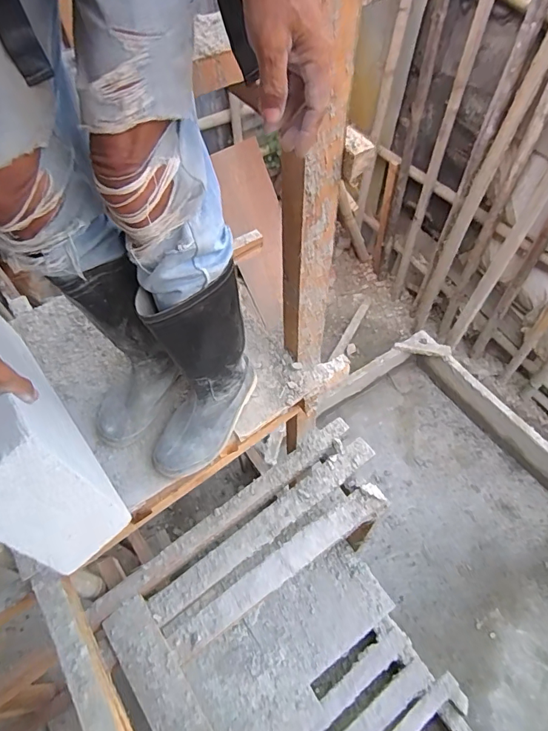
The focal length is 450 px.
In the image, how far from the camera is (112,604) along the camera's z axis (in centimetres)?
106.2

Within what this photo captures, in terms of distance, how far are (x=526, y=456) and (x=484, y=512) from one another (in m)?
0.406

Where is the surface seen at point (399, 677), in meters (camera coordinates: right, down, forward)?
(0.392, 0.978, 1.419)

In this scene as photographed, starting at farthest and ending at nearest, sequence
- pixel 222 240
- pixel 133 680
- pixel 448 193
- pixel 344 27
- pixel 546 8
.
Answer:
1. pixel 448 193
2. pixel 546 8
3. pixel 133 680
4. pixel 222 240
5. pixel 344 27

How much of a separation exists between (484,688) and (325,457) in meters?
1.541

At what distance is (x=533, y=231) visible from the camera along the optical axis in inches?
87.28

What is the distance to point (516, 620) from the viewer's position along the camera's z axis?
84.77 inches

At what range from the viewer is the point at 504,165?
2180 mm

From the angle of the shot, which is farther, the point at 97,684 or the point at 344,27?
the point at 97,684

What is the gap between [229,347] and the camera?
68.9 cm

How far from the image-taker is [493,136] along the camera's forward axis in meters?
2.127

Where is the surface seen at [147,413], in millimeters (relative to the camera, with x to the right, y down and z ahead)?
(-227, 85, 815)

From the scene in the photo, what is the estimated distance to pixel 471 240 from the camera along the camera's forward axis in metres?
2.550

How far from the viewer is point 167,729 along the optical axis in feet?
3.114

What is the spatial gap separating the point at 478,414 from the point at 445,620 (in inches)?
44.60

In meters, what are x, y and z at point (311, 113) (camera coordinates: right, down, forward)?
(0.034, -0.227, 0.409)

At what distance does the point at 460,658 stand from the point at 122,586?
173.0cm

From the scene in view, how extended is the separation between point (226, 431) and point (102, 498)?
0.318 metres

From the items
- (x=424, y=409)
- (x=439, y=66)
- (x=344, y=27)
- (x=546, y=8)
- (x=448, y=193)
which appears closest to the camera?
(x=344, y=27)

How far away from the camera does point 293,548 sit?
45.36 inches

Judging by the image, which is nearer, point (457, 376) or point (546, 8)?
point (546, 8)

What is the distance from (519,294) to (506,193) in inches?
22.70

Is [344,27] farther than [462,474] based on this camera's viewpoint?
No
